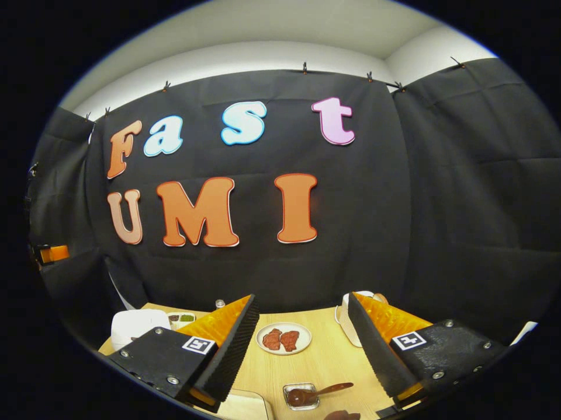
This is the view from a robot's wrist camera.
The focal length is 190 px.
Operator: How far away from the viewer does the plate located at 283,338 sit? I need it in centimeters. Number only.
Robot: 51.7
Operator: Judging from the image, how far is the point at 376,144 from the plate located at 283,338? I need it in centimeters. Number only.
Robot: 97.4
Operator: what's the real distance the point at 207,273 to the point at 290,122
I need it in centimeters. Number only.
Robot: 80.2
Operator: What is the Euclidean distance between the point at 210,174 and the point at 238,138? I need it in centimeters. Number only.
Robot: 19.8
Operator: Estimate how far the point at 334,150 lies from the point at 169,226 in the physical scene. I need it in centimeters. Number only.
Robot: 79.0
